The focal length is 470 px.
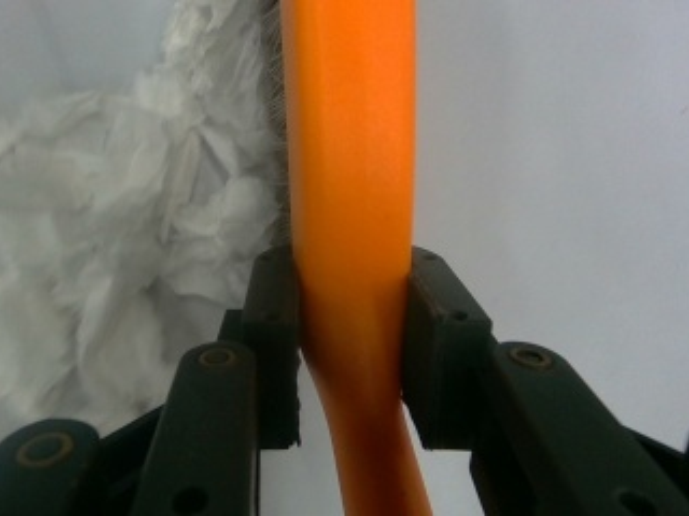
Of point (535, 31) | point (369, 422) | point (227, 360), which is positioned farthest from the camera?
point (535, 31)

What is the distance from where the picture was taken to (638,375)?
0.612ft

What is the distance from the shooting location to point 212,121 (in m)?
0.143

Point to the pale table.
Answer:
(603, 162)

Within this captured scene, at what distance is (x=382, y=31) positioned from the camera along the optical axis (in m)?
0.081

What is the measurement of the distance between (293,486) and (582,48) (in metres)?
0.185

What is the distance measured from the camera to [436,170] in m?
0.165

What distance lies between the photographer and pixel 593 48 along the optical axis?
170 mm

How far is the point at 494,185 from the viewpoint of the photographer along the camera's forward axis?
0.169 m

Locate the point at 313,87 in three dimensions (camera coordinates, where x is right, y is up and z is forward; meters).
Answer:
(-0.006, 0.030, 0.082)

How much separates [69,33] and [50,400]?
120mm

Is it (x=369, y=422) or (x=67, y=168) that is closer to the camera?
(x=369, y=422)

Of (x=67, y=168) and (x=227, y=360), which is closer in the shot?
(x=227, y=360)

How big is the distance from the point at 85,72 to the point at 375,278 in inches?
4.75

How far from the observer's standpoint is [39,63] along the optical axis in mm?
139

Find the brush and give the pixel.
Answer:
[354,162]

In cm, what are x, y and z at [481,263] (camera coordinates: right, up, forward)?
(4.8, -0.2, 17.1)

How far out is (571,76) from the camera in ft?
0.556

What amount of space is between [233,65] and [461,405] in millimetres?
113
